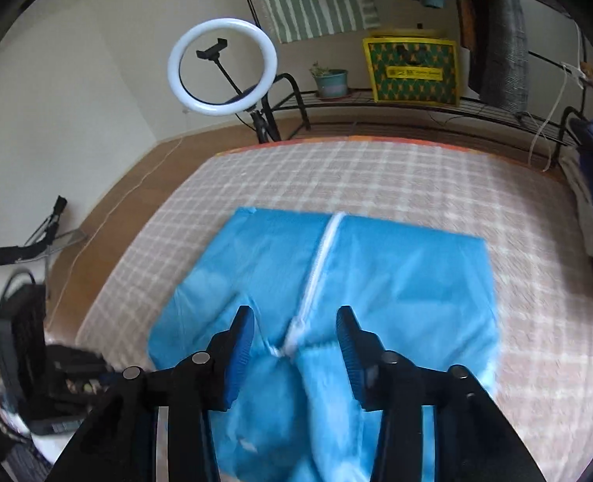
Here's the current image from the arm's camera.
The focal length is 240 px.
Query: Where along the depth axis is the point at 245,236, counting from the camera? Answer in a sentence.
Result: The range from the camera to the point at 245,236 is 0.275 m.
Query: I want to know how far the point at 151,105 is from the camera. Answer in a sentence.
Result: Relative to the camera, the point at 151,105 sits at a depth of 1.888 m.
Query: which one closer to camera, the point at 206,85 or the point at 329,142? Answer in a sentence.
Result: Looking at the point at 206,85 and the point at 329,142, the camera sits closer to the point at 329,142.
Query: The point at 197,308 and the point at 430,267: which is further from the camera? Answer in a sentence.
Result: Comparing how far the point at 197,308 and the point at 430,267 are from the camera, the farther is the point at 197,308.
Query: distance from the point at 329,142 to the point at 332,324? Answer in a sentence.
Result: The vector from the point at 329,142 to the point at 332,324 has a length of 0.390 m.
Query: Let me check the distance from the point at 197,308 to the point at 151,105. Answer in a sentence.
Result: The Euclidean distance from the point at 197,308 to the point at 151,105 measures 2.653 m.
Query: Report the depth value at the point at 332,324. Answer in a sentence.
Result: In camera coordinates, the point at 332,324 has a depth of 0.183 m.
